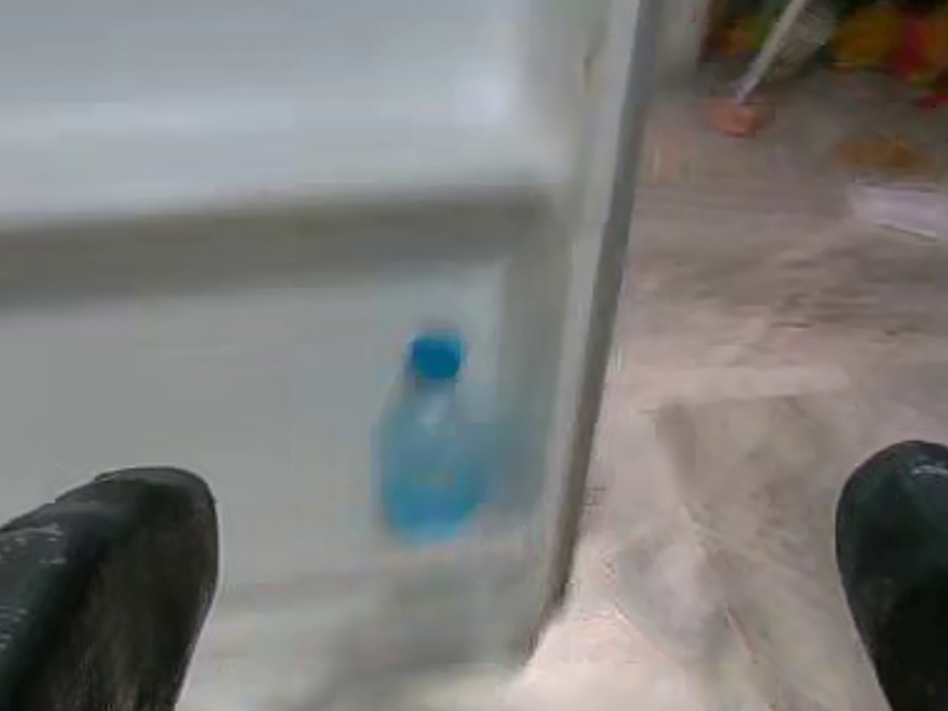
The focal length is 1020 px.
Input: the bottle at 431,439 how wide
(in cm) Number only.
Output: 5.6
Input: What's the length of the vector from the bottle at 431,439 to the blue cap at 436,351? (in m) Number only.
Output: 0.052
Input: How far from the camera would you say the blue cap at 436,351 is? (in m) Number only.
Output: 0.503
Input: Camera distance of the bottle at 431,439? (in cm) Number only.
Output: 53.3
